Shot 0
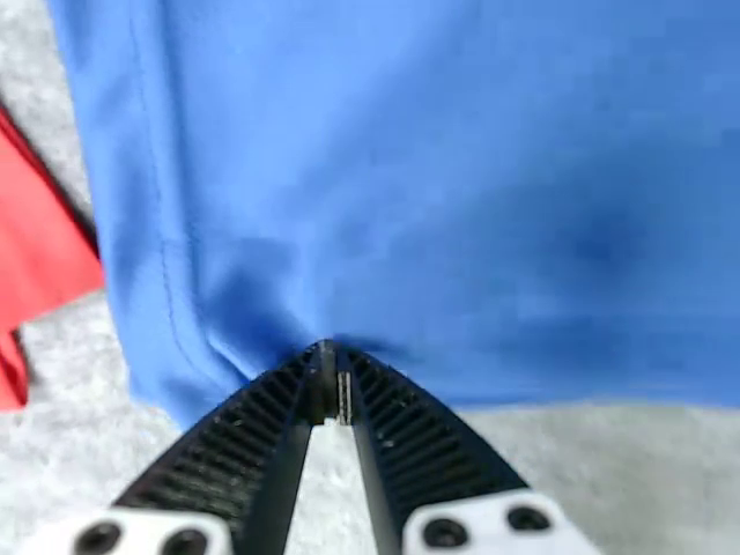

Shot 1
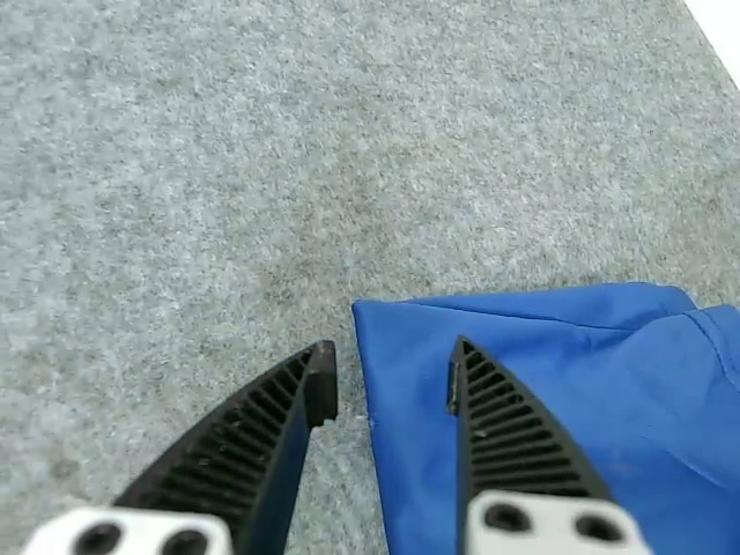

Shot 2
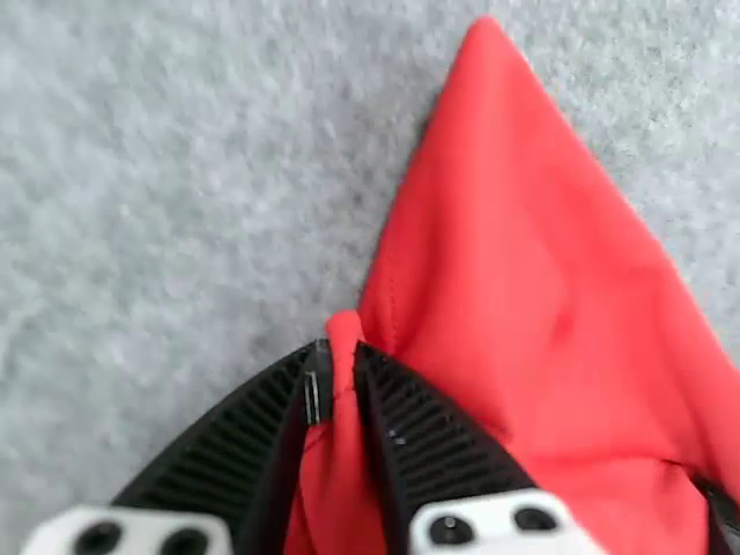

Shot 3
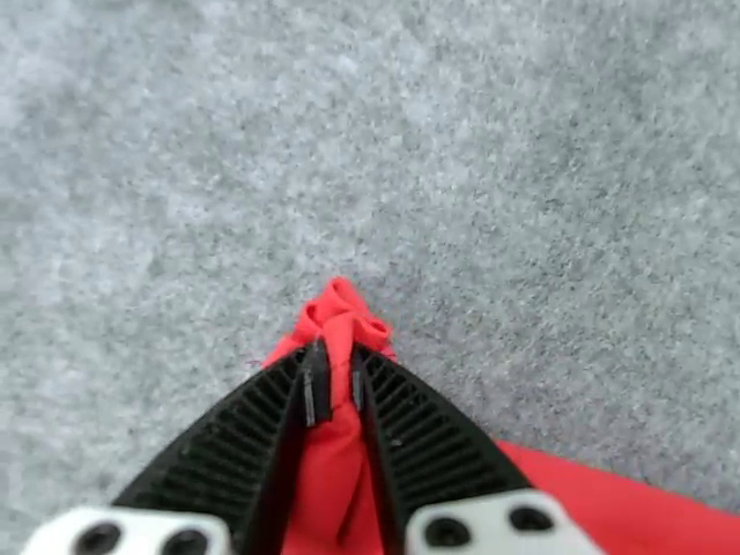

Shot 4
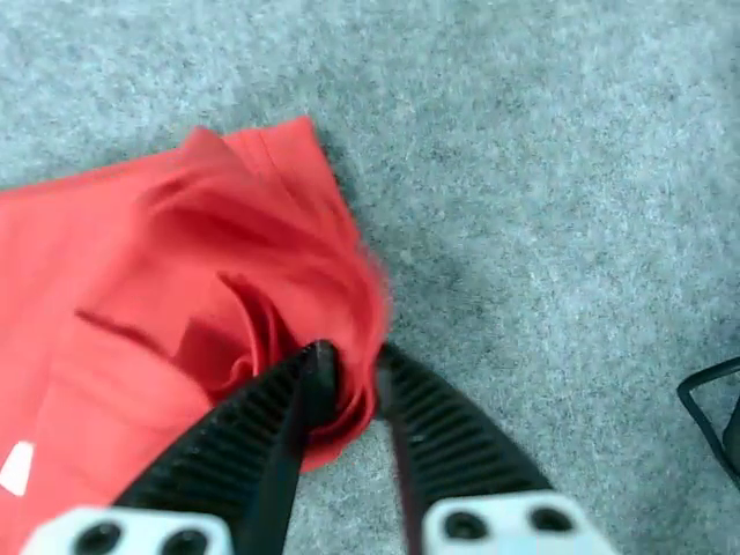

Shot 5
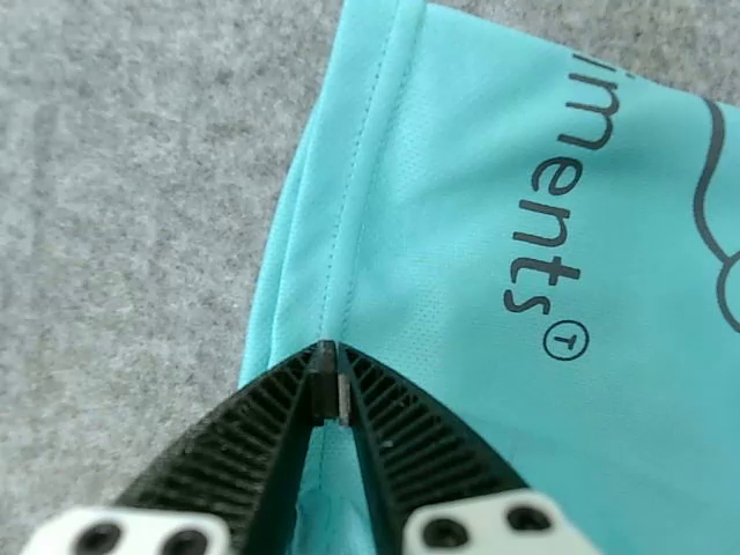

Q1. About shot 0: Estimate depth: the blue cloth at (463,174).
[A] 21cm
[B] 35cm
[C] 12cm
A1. [C] 12cm

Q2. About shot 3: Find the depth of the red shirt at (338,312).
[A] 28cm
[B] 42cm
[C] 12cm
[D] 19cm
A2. [C] 12cm

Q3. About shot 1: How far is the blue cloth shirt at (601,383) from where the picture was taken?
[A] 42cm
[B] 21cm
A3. [B] 21cm

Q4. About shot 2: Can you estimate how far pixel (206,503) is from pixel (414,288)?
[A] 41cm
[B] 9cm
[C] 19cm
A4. [B] 9cm

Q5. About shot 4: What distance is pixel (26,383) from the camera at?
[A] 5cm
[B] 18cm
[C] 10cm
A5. [B] 18cm

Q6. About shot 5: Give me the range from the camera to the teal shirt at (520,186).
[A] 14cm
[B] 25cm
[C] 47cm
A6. [A] 14cm

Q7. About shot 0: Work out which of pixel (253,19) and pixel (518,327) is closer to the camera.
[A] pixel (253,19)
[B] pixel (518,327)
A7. [A] pixel (253,19)

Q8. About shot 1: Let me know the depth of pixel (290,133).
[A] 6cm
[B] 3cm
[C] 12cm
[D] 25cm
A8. [D] 25cm

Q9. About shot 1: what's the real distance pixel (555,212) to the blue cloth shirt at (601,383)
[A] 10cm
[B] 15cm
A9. [A] 10cm

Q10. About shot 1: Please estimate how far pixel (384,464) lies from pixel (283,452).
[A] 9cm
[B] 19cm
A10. [A] 9cm

